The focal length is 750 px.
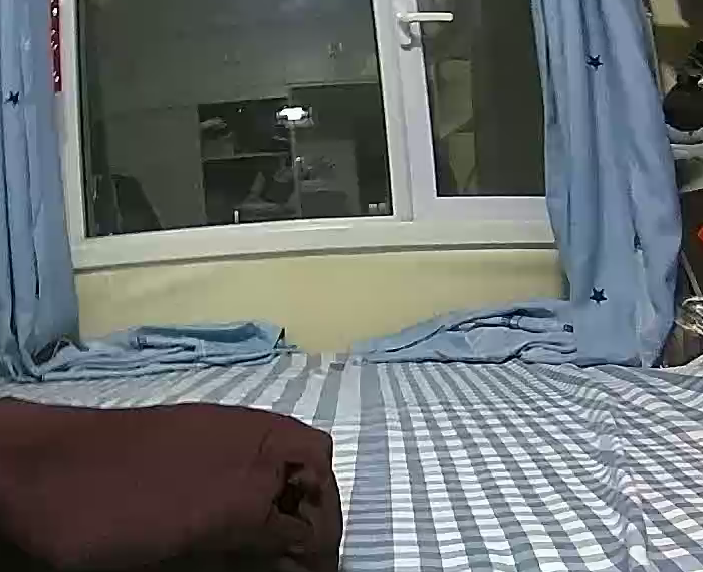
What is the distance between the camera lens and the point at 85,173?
73.04 inches

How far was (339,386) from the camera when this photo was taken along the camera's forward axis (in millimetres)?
1211

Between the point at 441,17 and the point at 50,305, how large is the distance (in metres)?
1.174

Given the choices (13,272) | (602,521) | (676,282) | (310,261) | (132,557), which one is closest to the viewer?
(132,557)

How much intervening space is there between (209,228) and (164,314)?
23.8 centimetres

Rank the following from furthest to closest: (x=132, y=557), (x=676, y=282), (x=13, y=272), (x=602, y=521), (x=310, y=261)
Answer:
(x=310, y=261)
(x=13, y=272)
(x=676, y=282)
(x=602, y=521)
(x=132, y=557)

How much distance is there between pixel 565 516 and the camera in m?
0.515

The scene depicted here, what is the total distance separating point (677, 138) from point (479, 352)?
2.095ft

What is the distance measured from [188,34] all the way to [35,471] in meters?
1.751

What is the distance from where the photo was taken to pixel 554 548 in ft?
1.469

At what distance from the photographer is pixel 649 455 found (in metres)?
0.675

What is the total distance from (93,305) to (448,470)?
1263 millimetres

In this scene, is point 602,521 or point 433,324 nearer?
point 602,521

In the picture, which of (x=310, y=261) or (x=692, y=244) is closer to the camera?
(x=692, y=244)

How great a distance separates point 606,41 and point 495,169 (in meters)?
0.455

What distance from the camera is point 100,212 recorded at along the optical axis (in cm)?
185.6

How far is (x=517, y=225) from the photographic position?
1.747m

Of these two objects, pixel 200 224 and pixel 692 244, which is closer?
pixel 692 244

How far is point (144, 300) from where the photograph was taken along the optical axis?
1.719 metres

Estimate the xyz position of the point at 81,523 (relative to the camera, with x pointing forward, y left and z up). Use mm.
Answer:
(307, 120, -104)

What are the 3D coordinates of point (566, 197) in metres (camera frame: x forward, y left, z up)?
(1.553, -0.459, 0.199)

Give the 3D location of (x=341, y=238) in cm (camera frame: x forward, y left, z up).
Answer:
(175.7, 2.1, 11.1)

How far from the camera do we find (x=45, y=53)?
5.361ft
